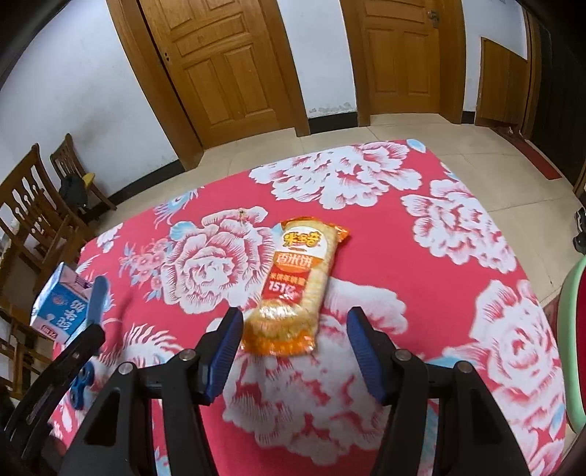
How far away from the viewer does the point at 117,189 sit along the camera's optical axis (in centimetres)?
152.1

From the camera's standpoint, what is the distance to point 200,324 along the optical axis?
15.1cm

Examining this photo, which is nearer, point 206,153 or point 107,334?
point 107,334

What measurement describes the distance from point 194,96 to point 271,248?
178.2cm

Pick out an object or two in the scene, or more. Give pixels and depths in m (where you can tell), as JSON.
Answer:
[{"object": "green-rimmed red bin", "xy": [574, 330]}, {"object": "orange snack packet", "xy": [300, 285], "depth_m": 0.129}]

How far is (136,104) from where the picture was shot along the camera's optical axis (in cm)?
99.8

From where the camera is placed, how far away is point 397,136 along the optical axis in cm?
123.4

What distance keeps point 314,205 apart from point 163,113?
161.0 cm

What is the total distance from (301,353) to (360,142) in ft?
4.648

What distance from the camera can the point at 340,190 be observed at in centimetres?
20.2

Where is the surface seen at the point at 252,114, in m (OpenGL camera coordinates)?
(-0.309, 1.062, -1.447)

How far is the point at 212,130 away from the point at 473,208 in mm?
1869

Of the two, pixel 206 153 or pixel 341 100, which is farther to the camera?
pixel 206 153

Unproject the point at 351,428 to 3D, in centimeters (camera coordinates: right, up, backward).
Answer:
(3.1, -9.5, -9.3)

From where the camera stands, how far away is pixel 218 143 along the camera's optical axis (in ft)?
5.356

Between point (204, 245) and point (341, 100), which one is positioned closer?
point (204, 245)

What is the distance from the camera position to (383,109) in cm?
143.5

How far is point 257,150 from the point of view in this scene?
1439 millimetres
